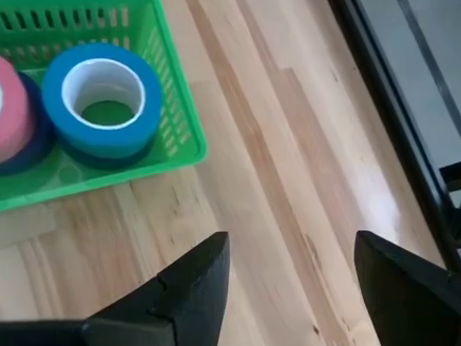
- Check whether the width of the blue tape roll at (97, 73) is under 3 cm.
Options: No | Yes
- No
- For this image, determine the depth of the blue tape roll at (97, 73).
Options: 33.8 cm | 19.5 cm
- 19.5 cm
